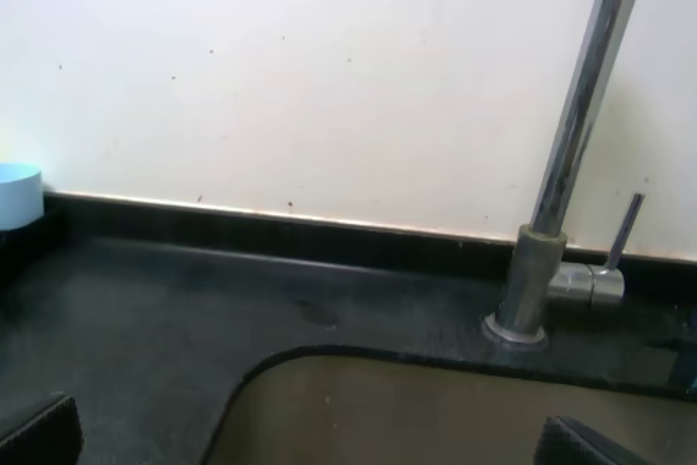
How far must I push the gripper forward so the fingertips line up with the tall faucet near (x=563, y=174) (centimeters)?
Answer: That'd be 27.0 centimeters.
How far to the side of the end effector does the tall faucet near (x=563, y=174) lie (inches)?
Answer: From here, 6.6 inches to the right.
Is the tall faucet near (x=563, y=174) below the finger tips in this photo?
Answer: No.
